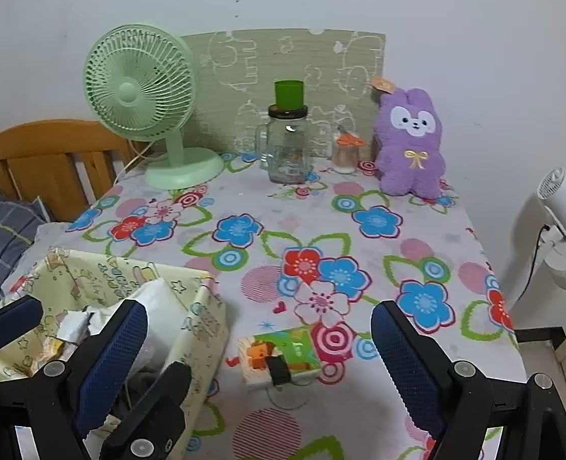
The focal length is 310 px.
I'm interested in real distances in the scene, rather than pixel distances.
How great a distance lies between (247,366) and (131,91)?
434 mm

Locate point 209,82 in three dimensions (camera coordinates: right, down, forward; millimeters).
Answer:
(-161, -331, 628)

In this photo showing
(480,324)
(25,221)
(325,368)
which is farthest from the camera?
(25,221)

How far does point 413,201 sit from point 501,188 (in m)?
0.345

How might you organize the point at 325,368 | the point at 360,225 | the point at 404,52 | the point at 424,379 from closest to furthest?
the point at 424,379
the point at 325,368
the point at 360,225
the point at 404,52

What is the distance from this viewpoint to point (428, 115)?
53.0cm

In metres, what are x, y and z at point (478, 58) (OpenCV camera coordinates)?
(0.428, -0.355, 0.493)

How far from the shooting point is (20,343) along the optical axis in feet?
0.705

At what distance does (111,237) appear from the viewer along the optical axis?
0.461 m

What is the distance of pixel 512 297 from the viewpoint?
26.83 inches

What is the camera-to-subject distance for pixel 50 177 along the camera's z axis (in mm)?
817

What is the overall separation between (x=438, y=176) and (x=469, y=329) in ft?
1.044

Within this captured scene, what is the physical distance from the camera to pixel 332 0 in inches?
19.19

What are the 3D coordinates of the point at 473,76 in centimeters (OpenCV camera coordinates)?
(41.8, -32.2, 52.0)

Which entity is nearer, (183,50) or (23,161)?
(183,50)

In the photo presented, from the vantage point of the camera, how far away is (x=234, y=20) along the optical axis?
0.537 meters

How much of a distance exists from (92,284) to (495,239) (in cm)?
92.9

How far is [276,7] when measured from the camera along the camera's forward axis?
512 mm

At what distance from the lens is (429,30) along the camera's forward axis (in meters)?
0.486

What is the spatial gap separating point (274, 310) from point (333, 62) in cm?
50.0

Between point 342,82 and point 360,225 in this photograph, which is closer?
point 360,225

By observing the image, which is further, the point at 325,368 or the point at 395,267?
the point at 395,267

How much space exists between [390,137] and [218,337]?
46.0 centimetres
